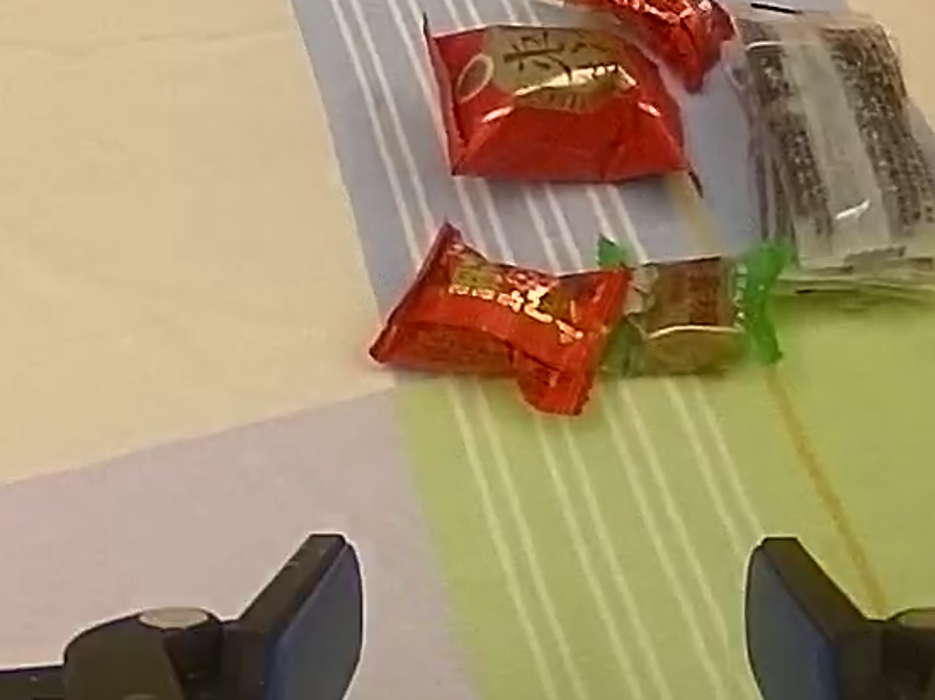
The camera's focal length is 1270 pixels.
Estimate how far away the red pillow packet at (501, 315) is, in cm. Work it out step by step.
True span ≈ 4.3 cm
Edges: (406, 288), (605, 346)
Span in the image = sqrt((605 - 406)^2 + (346 - 288)^2) = 207 px
Depth = focal length * true span / span in the image = 1270 * 4.3 / 207 = 26.4 cm
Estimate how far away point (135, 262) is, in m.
0.282
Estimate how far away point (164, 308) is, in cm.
27.5
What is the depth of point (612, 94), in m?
0.285
